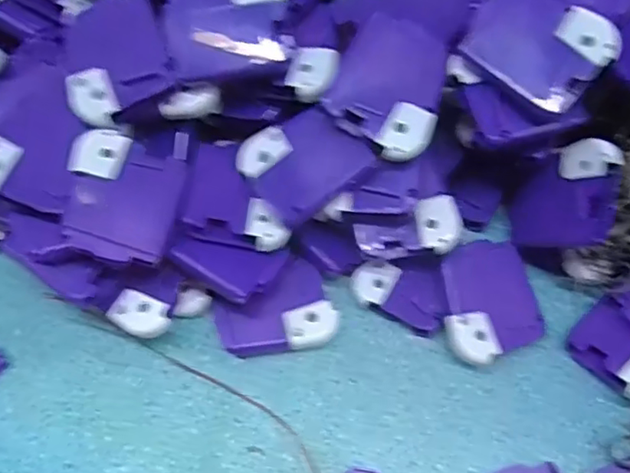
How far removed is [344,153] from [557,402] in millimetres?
169

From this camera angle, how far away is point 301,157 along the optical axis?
1.023 feet

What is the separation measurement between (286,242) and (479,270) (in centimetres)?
10.3

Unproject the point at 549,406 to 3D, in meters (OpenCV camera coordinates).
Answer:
(0.122, 0.088, 0.307)

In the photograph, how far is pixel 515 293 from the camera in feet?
1.043

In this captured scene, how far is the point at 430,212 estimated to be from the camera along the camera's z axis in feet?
1.025

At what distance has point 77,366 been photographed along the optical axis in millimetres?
326

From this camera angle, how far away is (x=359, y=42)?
30.2cm

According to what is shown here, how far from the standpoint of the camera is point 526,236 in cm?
33.0

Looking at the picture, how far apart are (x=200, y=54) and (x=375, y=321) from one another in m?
0.163

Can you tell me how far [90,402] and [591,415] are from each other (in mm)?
259

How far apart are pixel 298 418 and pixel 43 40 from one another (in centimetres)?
24.2

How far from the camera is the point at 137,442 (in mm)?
309

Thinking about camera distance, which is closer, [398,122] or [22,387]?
[398,122]

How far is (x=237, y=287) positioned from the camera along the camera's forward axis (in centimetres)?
30.5

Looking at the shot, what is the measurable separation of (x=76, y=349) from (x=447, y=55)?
24.5 cm

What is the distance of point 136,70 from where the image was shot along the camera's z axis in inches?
12.39

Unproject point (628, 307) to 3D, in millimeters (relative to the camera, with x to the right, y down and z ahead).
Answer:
(162, 36, 306)

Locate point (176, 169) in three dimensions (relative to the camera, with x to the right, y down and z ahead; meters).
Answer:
(-0.069, -0.033, 0.317)
